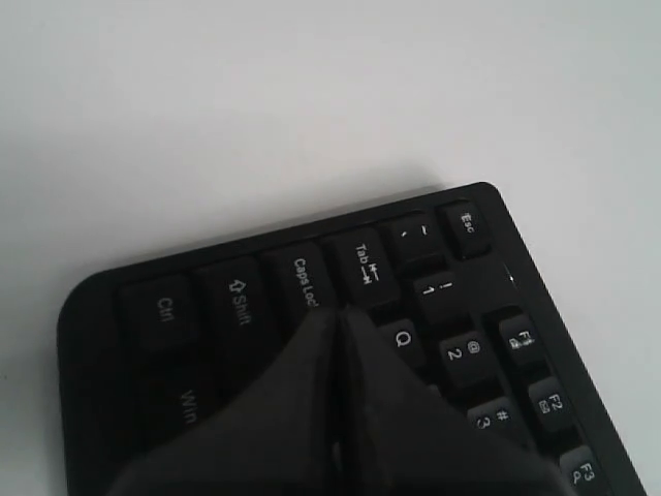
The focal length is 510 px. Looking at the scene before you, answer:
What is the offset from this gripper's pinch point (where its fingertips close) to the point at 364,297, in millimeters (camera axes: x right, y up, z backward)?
(8, 13, -27)

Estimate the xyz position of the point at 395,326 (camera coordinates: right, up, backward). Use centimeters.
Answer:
(1.9, -2.8, -14.5)

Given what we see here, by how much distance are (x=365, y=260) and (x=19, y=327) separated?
0.316 ft

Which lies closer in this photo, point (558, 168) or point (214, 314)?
point (214, 314)

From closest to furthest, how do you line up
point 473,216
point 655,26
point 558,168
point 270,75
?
point 473,216, point 270,75, point 558,168, point 655,26

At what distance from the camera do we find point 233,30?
0.194 metres

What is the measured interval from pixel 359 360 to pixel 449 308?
0.070 meters

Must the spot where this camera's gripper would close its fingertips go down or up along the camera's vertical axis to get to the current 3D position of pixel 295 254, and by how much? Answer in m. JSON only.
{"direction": "up", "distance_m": 0.026}

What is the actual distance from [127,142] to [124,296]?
2.23 inches

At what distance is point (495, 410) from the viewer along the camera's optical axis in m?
0.142

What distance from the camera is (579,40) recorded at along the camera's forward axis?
0.248m

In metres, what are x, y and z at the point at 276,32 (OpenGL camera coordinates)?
(-0.021, 0.076, -0.199)

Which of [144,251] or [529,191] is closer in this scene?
[144,251]

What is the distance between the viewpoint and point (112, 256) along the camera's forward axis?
151 millimetres

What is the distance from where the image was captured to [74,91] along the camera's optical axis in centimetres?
16.7

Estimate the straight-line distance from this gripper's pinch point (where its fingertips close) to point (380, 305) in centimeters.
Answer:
3.2

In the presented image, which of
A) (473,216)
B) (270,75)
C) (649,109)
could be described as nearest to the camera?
(473,216)

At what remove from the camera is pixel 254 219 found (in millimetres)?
169

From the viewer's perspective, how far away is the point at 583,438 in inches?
5.77

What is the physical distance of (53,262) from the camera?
0.146 m

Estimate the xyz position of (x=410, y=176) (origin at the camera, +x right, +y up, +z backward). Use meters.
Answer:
(0.031, 0.019, -0.193)

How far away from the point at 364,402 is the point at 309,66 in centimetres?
15.2

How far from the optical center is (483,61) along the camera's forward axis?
226 millimetres

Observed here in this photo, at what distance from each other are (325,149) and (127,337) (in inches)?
3.70

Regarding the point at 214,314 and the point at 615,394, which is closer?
the point at 214,314

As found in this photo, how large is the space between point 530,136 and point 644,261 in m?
0.068

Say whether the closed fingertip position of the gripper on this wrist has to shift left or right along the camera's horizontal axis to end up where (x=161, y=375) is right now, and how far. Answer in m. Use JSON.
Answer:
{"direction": "left", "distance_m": 0.044}
